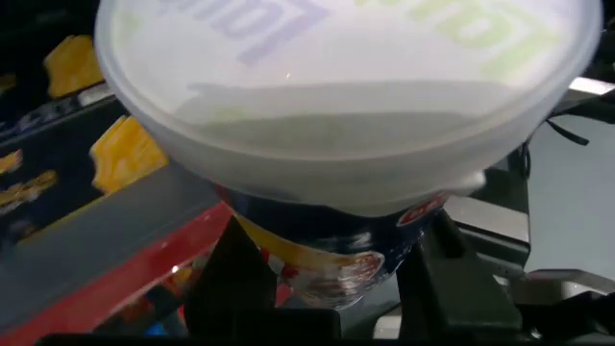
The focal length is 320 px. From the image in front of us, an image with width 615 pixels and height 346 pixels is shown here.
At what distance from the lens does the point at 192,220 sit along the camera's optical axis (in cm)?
34.1

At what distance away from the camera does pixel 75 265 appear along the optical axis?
0.994 ft

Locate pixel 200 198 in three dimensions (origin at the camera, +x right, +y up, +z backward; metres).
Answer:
(-0.119, -0.024, -0.355)

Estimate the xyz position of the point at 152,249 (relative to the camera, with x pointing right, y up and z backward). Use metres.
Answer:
(-0.158, -0.074, -0.324)

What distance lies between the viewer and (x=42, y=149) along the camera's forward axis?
28.4 centimetres

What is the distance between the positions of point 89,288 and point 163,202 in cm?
10.4

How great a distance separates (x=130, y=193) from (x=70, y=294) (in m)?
0.113

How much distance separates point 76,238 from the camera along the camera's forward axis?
1.052 ft

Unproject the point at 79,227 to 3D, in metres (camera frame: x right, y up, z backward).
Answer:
(-0.236, -0.052, -0.329)

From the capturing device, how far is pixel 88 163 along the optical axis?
32.0 cm

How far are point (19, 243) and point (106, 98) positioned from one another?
171mm

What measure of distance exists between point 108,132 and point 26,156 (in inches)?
2.61

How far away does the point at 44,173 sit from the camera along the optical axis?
11.68 inches

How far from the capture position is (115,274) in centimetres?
30.7

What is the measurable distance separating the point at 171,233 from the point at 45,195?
0.123m

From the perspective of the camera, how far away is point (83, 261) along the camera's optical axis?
0.306 m

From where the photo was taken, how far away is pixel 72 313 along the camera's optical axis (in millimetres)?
286

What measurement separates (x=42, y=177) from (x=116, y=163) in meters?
0.063
